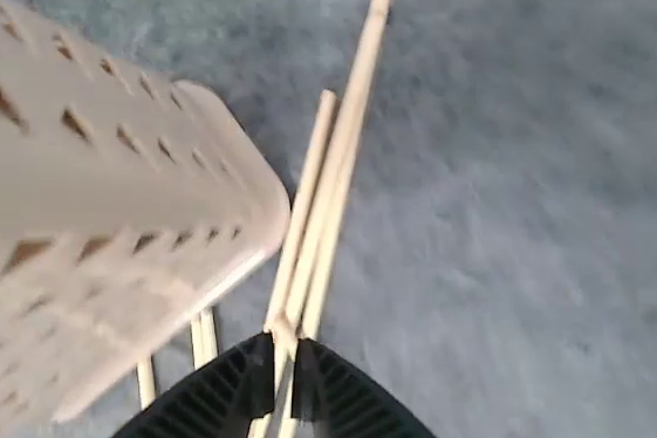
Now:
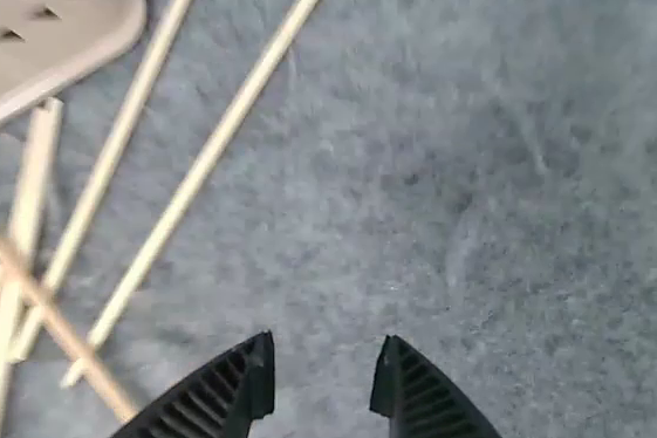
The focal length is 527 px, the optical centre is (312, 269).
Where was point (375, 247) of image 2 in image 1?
[621, 388]
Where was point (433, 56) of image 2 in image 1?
[647, 151]
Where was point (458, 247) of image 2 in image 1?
out of view
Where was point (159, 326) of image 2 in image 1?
out of view
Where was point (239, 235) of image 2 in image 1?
[451, 399]
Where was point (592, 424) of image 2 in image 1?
out of view
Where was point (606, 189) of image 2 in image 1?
out of view
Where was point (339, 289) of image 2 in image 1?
out of view
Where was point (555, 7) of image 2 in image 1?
out of view
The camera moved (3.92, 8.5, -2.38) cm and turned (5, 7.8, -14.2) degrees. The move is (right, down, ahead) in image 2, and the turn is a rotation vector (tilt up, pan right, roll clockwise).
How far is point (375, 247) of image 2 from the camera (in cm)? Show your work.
Match in image 1: (621, 388)
Lens distortion: small
Without the rotation = (621, 388) rotated by (-5, -7.8, 14.2) degrees = (497, 490)
Disparity in y = 490 - 247 = 243 px
Pixels from centre = 490 - 269 = 221 px
Depth = (focal length × move down - pixels from centre × move ahead) / disparity = (527 × 8.5 - 221 × (-2.38)) / 243 = (4479.5 - (-525.98)) / 243 = 5005.48 / 243 = 20.6 cm
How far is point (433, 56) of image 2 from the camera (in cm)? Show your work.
Match in image 1: (647, 151)
Lens distortion: small
Without the rotation = (647, 151) rotated by (-5, -7.8, 14.2) degrees = (563, 275)
Disparity in y = 275 - 56 = 219 px
Pixels from centre = 275 - 269 = 6 px
Depth = (focal length × move down - pixels from centre × move ahead) / disparity = (527 × 8.5 - 6 × (-2.38)) / 219 = (4479.5 - (-14.28)) / 219 = 4493.78 / 219 = 20.5 cm
